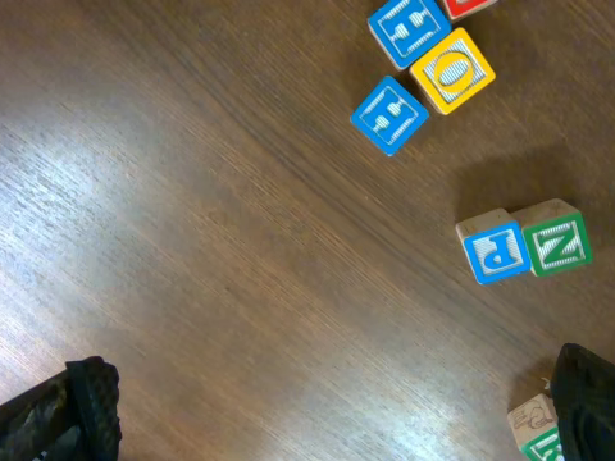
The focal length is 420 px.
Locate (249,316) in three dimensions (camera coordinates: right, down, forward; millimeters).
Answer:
(-42, 63, 303)

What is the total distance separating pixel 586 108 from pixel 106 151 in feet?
0.973

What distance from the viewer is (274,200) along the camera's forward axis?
27.3 cm

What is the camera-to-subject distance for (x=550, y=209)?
0.225 metres

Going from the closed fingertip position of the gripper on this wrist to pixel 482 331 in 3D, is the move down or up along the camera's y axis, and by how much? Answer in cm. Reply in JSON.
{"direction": "down", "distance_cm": 3.3}

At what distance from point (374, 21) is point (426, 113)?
0.169ft

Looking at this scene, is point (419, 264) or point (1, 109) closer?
point (419, 264)

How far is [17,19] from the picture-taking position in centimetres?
27.2

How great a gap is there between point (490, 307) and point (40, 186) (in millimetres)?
324

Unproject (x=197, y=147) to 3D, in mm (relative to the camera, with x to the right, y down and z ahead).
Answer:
(-71, -54, 273)

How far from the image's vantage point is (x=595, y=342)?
25.8cm

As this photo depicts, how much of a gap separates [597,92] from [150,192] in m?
0.278

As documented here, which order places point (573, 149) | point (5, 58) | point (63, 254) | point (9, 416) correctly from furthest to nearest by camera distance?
point (63, 254)
point (5, 58)
point (573, 149)
point (9, 416)

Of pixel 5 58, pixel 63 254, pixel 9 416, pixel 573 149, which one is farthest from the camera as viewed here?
pixel 63 254

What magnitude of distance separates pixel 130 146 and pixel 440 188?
0.669ft

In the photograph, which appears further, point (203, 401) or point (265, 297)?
point (203, 401)

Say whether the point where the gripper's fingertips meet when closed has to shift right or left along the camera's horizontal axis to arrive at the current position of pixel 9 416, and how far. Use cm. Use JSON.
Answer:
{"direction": "left", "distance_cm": 5.0}

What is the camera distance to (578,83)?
0.218 meters

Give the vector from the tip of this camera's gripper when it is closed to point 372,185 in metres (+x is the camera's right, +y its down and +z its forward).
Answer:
(0.038, -0.062, 0.162)

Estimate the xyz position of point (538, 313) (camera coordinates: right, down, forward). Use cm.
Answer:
(14.8, 5.3, 25.9)

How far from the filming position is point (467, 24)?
22.1cm

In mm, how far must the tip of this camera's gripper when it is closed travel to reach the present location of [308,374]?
225

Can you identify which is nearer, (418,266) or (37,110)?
(418,266)

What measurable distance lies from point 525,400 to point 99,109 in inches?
13.74

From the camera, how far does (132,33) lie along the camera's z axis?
0.851 ft

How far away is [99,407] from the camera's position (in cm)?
8.3

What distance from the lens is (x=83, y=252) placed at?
0.315 metres
